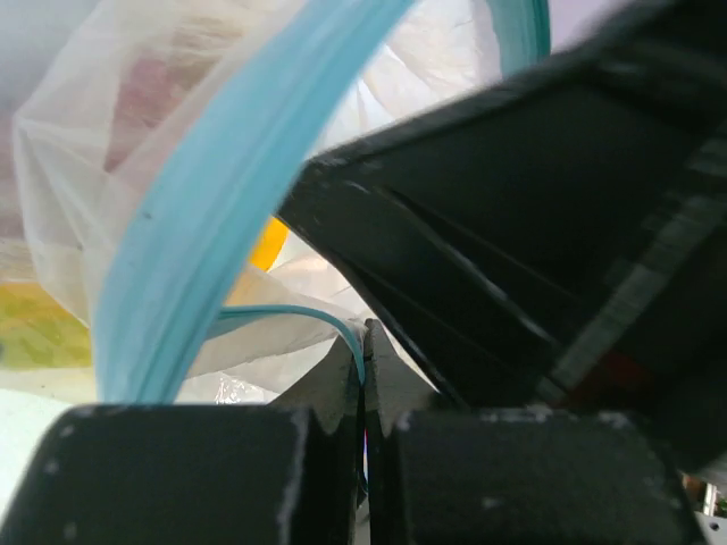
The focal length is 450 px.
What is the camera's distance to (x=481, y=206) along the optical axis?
0.273 feet

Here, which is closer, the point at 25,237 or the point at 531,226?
the point at 531,226

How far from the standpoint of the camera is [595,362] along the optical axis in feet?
0.259

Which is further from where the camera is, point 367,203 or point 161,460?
point 367,203

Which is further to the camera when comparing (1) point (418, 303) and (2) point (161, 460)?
(1) point (418, 303)

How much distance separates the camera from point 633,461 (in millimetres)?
31

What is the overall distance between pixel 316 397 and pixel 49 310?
154 millimetres

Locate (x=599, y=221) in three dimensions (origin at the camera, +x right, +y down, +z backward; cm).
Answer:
(3.9, -0.8, -7.3)

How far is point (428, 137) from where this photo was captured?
0.285 feet

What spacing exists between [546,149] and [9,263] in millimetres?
195

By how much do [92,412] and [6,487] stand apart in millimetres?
223

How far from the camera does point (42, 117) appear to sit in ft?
0.570

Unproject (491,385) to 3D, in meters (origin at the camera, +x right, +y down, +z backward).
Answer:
(0.026, 0.023, -0.091)

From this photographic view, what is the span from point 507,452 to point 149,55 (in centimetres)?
22.7

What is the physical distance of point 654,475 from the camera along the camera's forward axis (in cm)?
3.1

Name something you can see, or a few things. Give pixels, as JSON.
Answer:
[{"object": "teal zip strip", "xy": [194, 250]}]

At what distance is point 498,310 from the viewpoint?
0.087 metres

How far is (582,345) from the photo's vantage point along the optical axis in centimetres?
8.0
